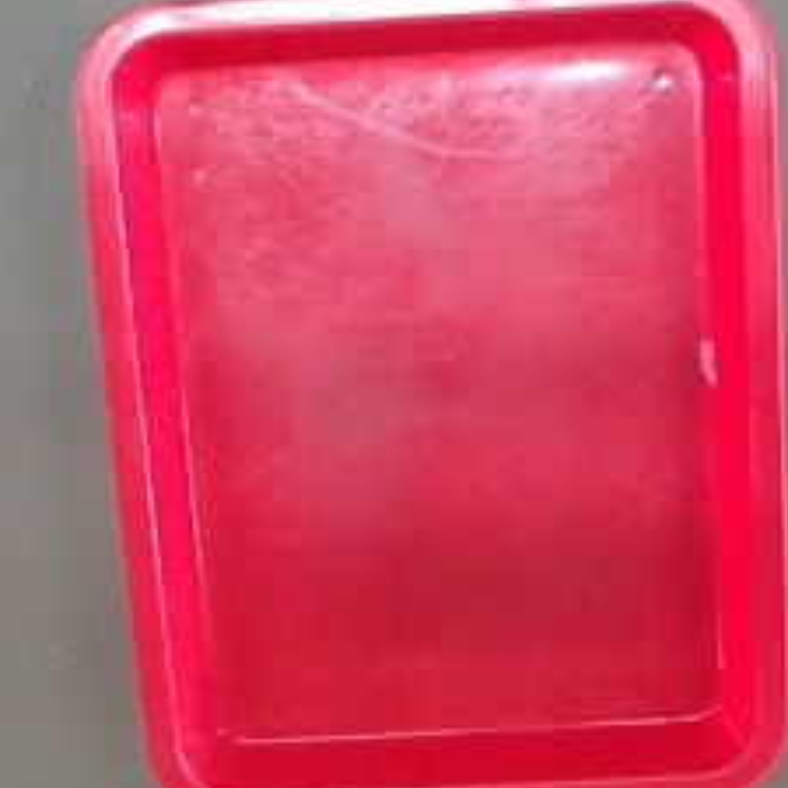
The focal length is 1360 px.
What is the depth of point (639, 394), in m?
0.56
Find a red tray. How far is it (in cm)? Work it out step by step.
Pixel: (439, 239)
Opposite edges: (114, 417), (778, 381)
Size in the image = √((778 - 114)² + (417 - 381)²) = 665 px
Physical size ≈ 26.4 cm
Distance from the camera = focal length × physical size / size in the image = 1360 × 26.4 / 665 = 54.0 cm
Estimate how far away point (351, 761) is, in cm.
57.4
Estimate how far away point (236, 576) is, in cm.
57.4
